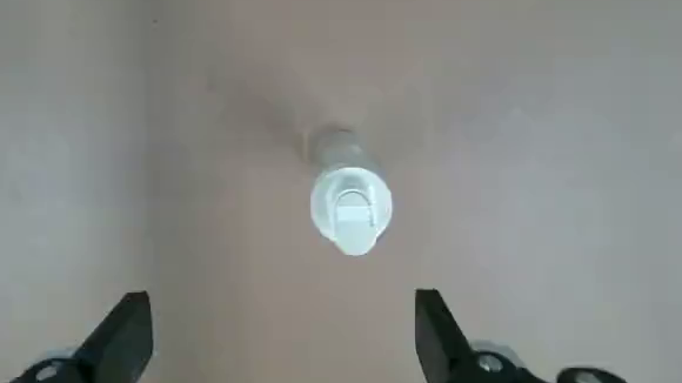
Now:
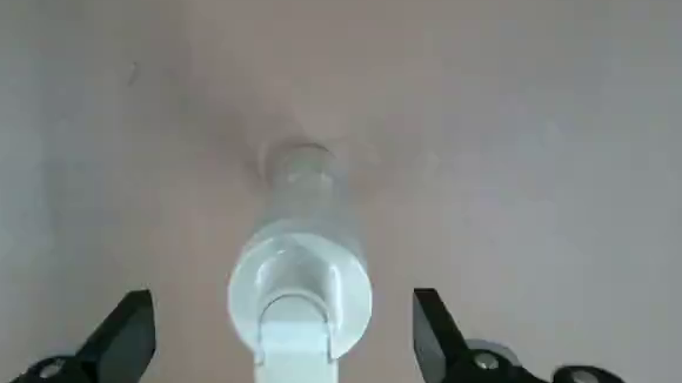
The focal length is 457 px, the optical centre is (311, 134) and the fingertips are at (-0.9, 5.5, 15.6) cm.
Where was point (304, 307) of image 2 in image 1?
[356, 199]
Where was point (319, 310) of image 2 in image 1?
[365, 200]
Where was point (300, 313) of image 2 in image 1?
[355, 201]
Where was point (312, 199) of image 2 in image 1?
[349, 159]
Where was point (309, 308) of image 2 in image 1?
[359, 199]
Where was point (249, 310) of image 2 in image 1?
[326, 214]
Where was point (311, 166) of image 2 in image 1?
[345, 142]
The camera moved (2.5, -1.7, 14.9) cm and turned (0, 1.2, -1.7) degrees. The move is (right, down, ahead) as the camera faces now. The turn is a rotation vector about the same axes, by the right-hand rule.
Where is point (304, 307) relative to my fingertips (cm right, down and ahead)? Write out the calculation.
In image 1: (356, 199)
Lens distortion: small
With the camera's turn undone = (356, 199) rotated by (0, -1.2, 1.7) degrees = (344, 200)
Disparity in y = 200 − 307 = -107 px
Pixels from centre = 200 − 134 = 66 px
Depth = (focal length × move down − pixels from centre × move ahead) ÷ disparity = (457 × (-1.7) − 66 × 14.9) ÷ (-107) = (-776.9 − 983.4) ÷ (-107) = -1760.3 ÷ (-107) = 16.5 cm
Right of the camera = (x − centre x) × depth ÷ focal length = (304 − 311) × 16.5 ÷ 457 = -0.3 cm
Down from the camera = (y − centre y) × depth ÷ focal length = (307 − 134) × 16.5 ÷ 457 = 6.2 cm
From the fingertips = (right, down, depth) − fingertips = (-0.3, 6.2, 16.5) − (-0.9, 5.5, 15.6) = (0.6, 0.7, 0.9) cm
Would the fingertips close on that exact spot? maybe
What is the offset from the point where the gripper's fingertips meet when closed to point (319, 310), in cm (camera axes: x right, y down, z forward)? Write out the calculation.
In image 1: (365, 200)
Lens distortion: small
With the camera's turn undone = (365, 200) rotated by (0, -1.2, 1.7) degrees = (353, 201)
Disparity in y = 201 − 310 = -109 px
Pixels from centre = 201 − 134 = 67 px
Depth = (focal length × move down − pixels from centre × move ahead) ÷ disparity = (457 × (-1.7) − 67 × 14.9) ÷ (-109) = (-776.9 − 998.3) ÷ (-109) = -1775.2 ÷ (-109) = 16.3 cm
Right of the camera = (x − centre x) × depth ÷ focal length = (319 − 311) × 16.3 ÷ 457 = 0.3 cm
Down from the camera = (y − centre y) × depth ÷ focal length = (310 − 134) × 16.3 ÷ 457 = 6.3 cm
From the fingertips = (right, down, depth) − fingertips = (0.3, 6.3, 16.3) − (-0.9, 5.5, 15.6) = (1.2, 0.8, 0.7) cm
Would the fingertips close on that exact spot? maybe
